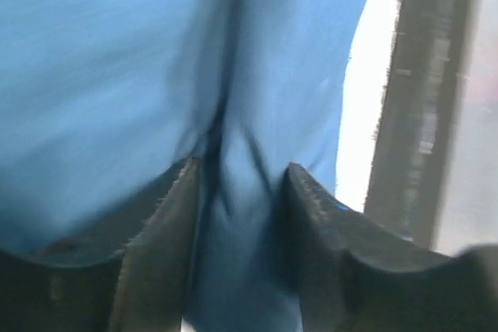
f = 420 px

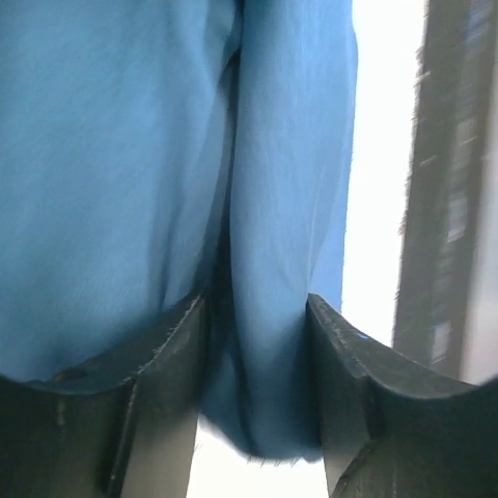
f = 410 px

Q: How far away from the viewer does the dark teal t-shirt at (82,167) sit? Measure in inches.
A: 4.4
